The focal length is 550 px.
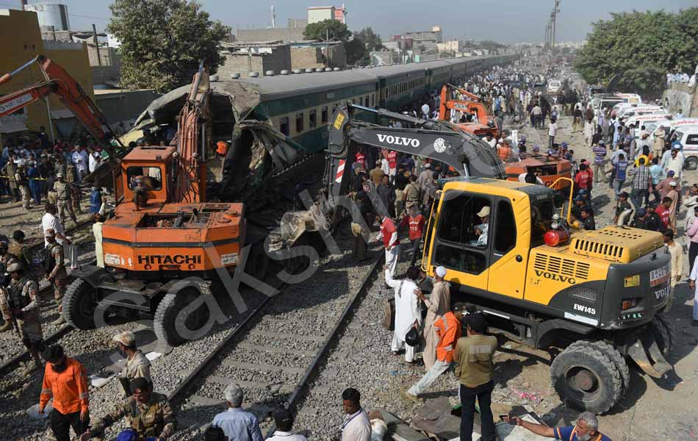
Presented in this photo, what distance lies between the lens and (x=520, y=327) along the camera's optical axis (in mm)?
7168

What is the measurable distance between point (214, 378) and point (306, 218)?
408 centimetres

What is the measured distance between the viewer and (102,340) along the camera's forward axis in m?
8.30

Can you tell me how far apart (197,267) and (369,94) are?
56.6ft

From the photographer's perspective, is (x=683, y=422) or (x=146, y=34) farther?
(x=146, y=34)

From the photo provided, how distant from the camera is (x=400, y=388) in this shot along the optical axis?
7012 millimetres

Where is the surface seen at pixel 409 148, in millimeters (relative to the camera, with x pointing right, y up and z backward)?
(1040, 1229, -9414)

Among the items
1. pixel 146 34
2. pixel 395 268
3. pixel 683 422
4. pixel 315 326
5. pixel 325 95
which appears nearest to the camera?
pixel 683 422

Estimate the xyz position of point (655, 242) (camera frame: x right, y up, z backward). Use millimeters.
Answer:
(3865, -282, -6914)

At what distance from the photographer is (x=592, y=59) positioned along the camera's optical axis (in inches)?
1668

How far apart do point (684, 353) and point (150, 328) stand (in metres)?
8.02

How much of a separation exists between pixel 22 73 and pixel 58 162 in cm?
933

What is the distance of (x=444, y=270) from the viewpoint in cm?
702

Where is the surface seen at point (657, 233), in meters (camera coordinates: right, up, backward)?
(4.05, -0.17, -7.20)

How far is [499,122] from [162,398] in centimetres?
2085

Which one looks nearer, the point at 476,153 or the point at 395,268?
the point at 476,153

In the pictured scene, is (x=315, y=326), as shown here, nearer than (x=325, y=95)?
Yes

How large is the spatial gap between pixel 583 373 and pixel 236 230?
522cm

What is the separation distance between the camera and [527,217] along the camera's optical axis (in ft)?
21.6

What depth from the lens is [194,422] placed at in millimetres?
6293

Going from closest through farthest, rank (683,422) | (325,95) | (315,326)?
(683,422), (315,326), (325,95)

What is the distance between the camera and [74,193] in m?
15.1

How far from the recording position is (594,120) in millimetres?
26203
